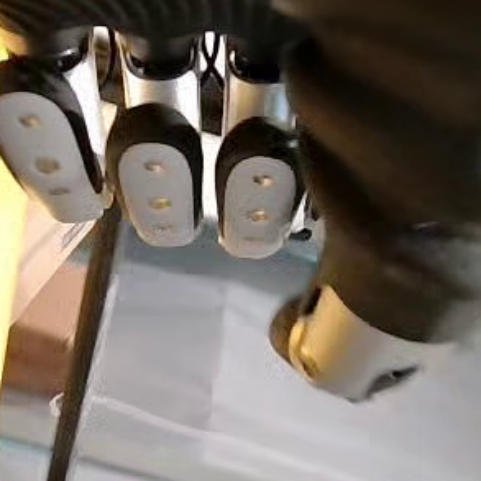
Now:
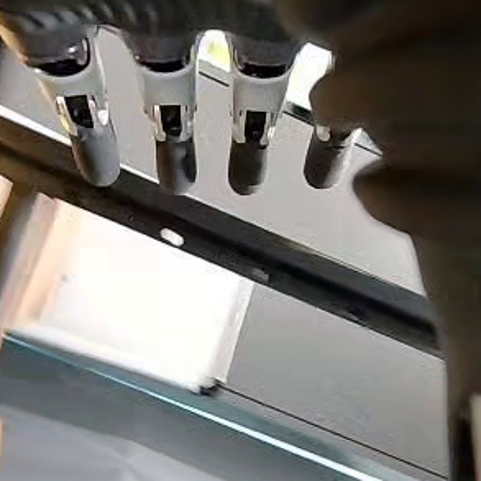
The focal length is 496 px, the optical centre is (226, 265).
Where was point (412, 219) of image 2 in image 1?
on the gripper
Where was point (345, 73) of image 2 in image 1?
on the gripper
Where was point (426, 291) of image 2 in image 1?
on the gripper
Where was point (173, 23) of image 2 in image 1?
on the gripper
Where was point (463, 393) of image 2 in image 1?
on the gripper
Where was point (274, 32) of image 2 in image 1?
on the gripper
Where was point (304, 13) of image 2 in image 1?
on the gripper
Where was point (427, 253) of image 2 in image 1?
on the gripper
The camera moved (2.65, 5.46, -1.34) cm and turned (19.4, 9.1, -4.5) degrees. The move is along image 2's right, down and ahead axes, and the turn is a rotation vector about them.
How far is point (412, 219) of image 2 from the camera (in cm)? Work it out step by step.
In image 1: it moves with the camera, so can't triangulate
Depth by eye ≈ 6.2 cm
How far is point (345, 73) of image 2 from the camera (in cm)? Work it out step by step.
In image 1: it moves with the camera, so can't triangulate
Depth by eye ≈ 6.2 cm
